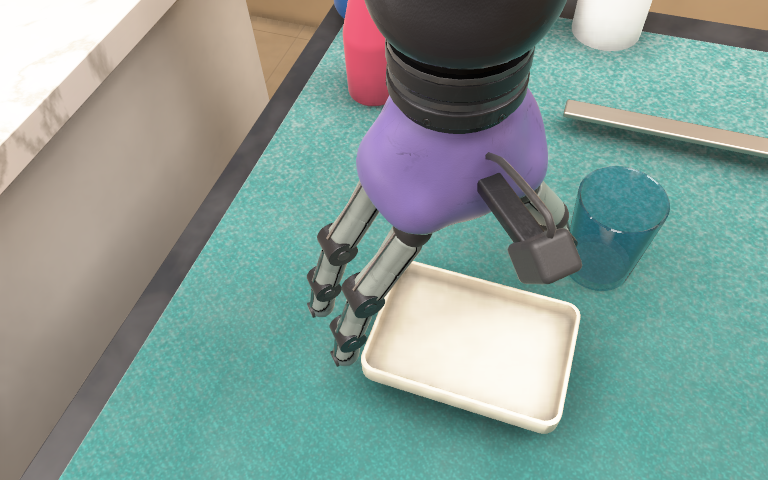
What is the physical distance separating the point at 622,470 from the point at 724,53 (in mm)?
450

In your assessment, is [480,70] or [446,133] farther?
[446,133]

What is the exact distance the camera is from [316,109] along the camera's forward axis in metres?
0.61

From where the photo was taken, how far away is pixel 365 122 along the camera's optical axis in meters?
0.59

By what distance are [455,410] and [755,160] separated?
352mm

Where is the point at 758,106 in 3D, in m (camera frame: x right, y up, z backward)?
(0.348, 0.124, -0.588)

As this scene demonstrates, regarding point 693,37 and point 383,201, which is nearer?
point 383,201

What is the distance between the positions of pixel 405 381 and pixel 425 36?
24.2 cm

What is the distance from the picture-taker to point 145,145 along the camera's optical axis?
0.85 meters

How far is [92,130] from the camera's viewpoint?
746mm

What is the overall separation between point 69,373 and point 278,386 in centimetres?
50.7

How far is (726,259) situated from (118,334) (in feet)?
1.54

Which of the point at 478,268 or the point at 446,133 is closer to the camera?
the point at 446,133

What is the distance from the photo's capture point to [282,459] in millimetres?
411

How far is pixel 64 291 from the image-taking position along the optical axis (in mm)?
769

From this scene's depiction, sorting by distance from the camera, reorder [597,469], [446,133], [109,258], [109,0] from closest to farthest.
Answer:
1. [446,133]
2. [597,469]
3. [109,0]
4. [109,258]

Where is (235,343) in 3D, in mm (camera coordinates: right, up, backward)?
(-109, -76, -462)

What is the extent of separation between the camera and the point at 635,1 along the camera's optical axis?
0.60m

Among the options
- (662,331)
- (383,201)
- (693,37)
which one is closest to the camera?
(383,201)

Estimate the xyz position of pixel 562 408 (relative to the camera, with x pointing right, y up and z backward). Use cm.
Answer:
(10.9, -10.3, -38.6)

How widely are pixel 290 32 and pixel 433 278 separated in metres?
1.81

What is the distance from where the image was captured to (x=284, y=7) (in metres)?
2.08

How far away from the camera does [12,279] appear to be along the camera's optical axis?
0.69 m
